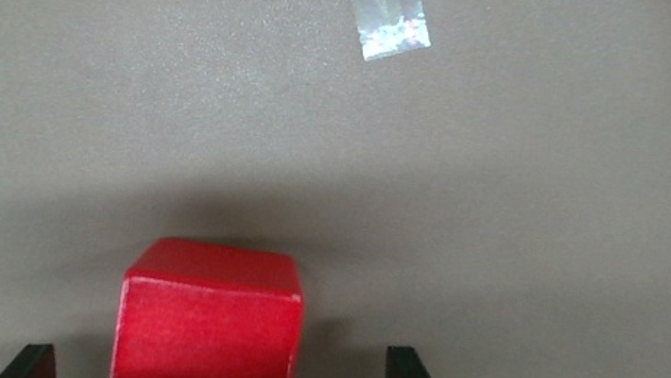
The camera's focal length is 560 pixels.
Fingertips to the red block, what's the distance in millimeters? Digits only.

21

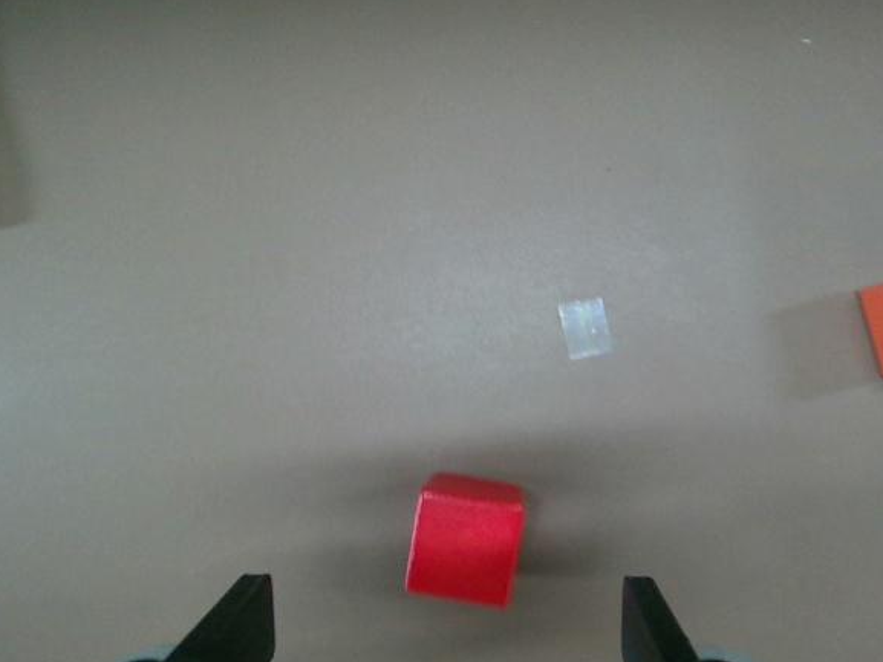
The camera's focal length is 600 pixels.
Fingertips to the red block at [467, 535], what's the distance in millimeters? Digits only.

110

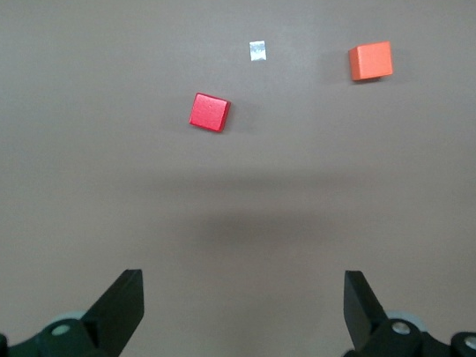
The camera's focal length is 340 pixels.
Fingertips to the red block at [209, 112], what's the distance in millimeters? Digits only.

379

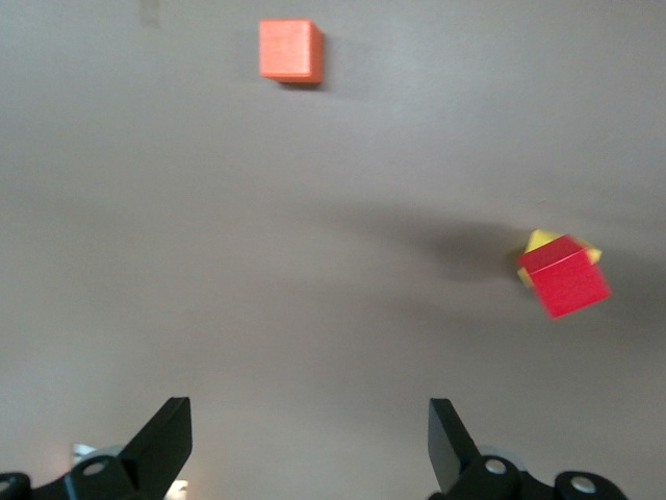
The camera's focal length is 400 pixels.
Fingertips to the red block at [569, 283], what's the distance in millimeters? Digits only.

268

